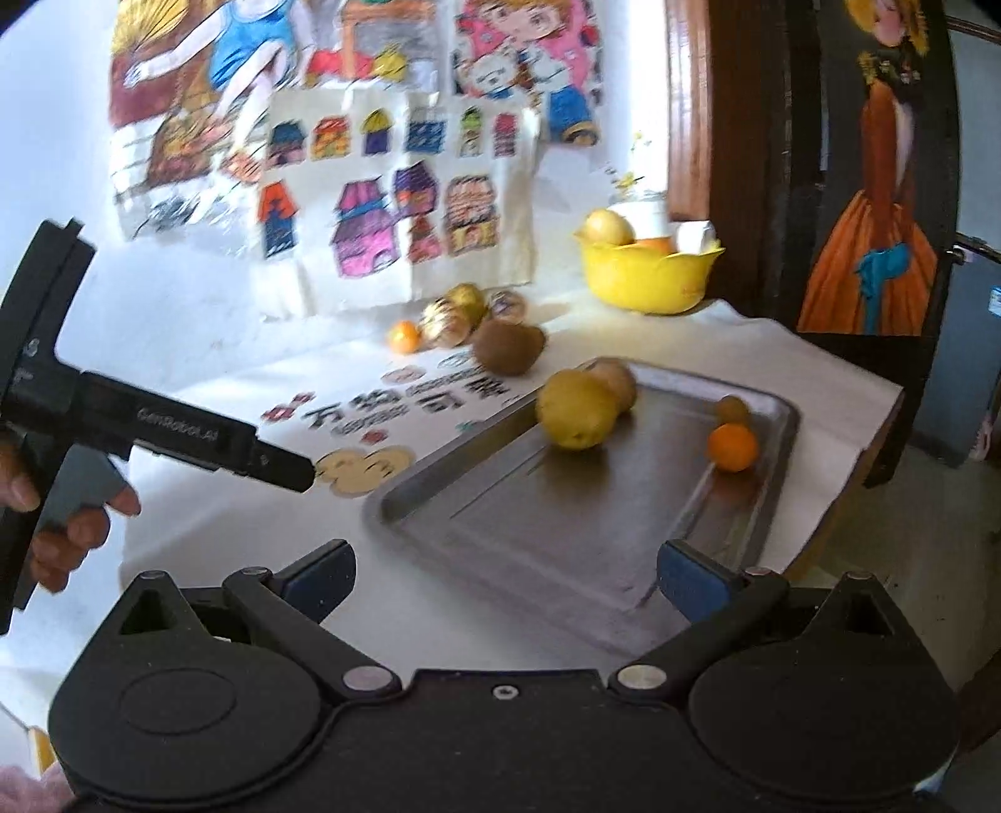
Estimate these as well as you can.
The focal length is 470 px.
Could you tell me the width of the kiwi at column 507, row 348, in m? roughly 0.06 m
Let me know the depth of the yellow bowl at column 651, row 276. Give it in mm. Its depth is about 534 mm.
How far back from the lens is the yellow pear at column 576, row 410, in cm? 30 cm or so.
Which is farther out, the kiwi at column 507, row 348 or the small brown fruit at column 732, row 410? The kiwi lies farther out.
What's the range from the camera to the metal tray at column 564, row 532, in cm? That's 25 cm.
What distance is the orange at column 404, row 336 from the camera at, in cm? Depth: 47 cm.
